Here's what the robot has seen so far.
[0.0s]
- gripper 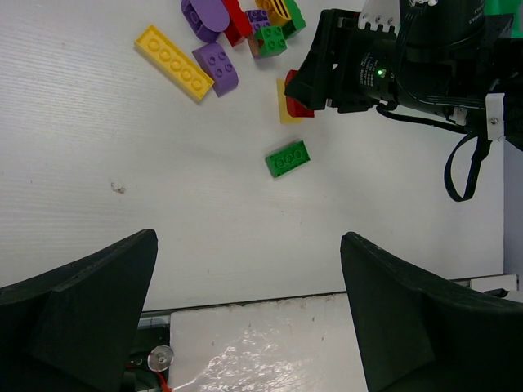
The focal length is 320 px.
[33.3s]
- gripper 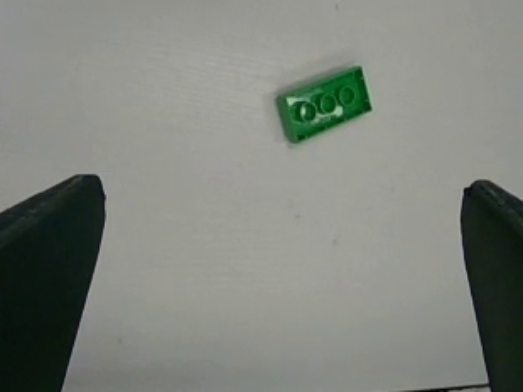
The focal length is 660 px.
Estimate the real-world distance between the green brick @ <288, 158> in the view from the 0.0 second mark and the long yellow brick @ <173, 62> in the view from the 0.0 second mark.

18.9 cm

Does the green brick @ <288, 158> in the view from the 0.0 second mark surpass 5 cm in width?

no

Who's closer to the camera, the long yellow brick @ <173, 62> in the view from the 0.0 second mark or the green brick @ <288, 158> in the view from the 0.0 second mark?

the long yellow brick

